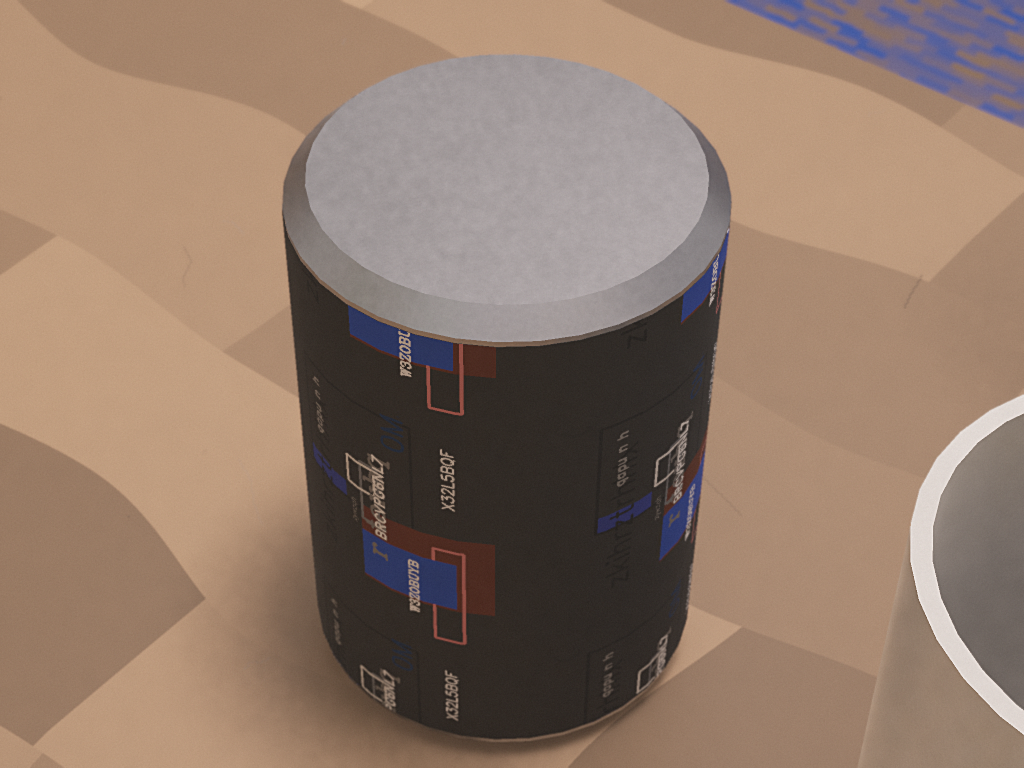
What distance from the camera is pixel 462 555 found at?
34.0 centimetres

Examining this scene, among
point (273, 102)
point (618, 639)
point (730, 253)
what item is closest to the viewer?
point (618, 639)

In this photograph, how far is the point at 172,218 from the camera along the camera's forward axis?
0.49 metres

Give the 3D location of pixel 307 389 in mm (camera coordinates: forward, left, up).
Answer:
(342, 35, -1)

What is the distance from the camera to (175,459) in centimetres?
43.3

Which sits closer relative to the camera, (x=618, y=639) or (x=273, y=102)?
(x=618, y=639)

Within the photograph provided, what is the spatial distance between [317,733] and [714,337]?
11.1 centimetres

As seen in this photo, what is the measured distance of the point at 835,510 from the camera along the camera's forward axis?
16.70 inches

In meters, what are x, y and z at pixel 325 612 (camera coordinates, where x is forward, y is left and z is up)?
(0.385, 0.036, -0.044)

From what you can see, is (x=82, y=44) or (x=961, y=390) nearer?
(x=961, y=390)

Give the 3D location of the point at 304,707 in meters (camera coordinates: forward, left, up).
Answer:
(0.386, 0.040, -0.062)

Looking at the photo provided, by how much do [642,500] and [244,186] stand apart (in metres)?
0.20

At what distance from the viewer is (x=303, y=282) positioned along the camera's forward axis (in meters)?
0.32

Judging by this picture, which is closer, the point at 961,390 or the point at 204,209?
the point at 961,390

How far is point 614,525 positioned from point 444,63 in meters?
0.09

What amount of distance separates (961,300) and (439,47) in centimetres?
16.2

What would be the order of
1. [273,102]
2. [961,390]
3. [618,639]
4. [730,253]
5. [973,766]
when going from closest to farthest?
[973,766], [618,639], [961,390], [730,253], [273,102]

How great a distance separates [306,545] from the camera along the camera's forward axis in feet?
1.36

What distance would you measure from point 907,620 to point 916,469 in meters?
0.16

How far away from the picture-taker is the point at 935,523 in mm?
285

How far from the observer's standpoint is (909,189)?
0.50m

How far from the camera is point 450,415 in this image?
317 millimetres
